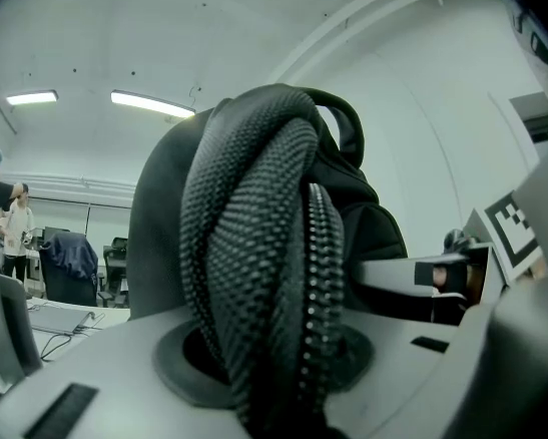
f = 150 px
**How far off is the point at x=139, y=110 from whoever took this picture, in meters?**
1.51 m

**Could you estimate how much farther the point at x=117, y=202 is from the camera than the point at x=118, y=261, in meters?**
0.77 m

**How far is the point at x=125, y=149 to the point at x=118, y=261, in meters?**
2.00 m

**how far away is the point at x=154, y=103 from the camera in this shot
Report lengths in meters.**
1.22 m

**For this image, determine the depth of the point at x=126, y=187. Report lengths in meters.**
1.77 m

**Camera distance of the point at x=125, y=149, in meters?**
1.79 m

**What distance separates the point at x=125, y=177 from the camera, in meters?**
1.89 m

